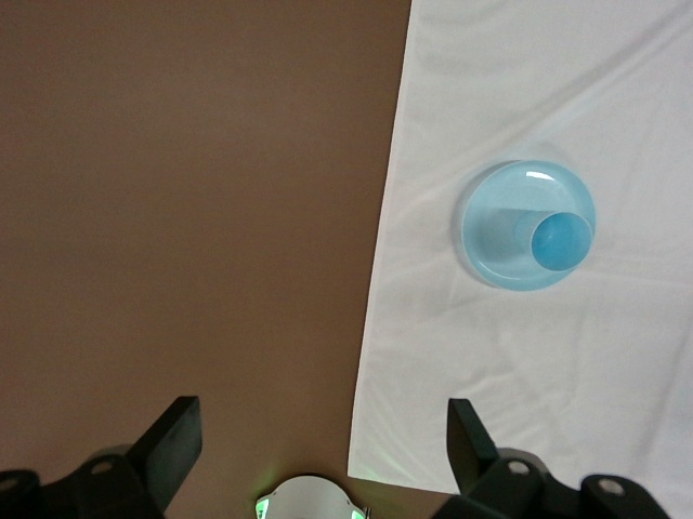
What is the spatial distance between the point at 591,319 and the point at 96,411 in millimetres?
805

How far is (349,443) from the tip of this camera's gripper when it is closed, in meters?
0.578

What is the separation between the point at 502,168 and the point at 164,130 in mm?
471

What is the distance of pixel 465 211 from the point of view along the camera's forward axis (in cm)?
58.7

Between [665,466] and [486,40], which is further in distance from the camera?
[665,466]

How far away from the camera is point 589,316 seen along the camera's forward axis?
2.044 ft

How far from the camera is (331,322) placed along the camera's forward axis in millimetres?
641

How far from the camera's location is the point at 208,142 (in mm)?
582

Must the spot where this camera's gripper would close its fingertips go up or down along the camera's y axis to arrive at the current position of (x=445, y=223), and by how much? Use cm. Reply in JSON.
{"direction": "up", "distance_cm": 12.0}

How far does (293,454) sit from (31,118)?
2.108ft

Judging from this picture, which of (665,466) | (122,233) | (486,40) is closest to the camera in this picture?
(486,40)

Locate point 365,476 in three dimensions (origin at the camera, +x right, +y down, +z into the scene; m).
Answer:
(0.026, 0.360, 0.708)

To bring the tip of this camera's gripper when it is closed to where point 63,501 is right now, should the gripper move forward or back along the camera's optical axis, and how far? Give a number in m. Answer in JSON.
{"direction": "back", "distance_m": 0.063}

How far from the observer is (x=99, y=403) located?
2.268ft

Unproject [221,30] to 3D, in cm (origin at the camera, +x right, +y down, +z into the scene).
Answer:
(-16.9, -30.7, 54.6)

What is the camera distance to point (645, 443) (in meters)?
0.669

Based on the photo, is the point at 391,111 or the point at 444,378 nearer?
the point at 391,111

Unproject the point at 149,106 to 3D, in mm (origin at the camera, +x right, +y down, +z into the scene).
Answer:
(-275, -217, 573)

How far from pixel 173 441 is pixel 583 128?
613 millimetres

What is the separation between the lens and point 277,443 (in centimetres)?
69.7

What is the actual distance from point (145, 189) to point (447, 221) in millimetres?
435

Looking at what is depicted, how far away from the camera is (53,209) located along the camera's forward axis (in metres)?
0.613

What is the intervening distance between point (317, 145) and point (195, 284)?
0.911 ft

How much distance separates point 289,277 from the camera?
0.625m

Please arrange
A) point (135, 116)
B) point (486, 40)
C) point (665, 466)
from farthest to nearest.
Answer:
point (665, 466), point (135, 116), point (486, 40)

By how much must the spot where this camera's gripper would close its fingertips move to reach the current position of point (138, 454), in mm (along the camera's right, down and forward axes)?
(-49, -9, -48)

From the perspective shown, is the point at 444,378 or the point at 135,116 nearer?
the point at 135,116
